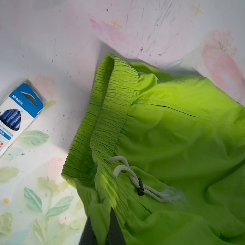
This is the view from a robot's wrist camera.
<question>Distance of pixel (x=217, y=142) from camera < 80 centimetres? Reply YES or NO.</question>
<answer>YES</answer>
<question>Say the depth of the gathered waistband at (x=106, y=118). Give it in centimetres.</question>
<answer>approximately 23.7 centimetres</answer>
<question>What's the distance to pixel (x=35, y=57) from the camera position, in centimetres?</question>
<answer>approximately 21.6 centimetres</answer>
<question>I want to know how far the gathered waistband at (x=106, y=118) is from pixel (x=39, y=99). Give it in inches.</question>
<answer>approximately 4.5 inches</answer>
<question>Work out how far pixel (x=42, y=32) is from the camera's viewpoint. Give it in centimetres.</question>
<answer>approximately 22.2 centimetres</answer>
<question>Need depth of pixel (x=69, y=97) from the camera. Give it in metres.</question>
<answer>approximately 0.236 metres</answer>
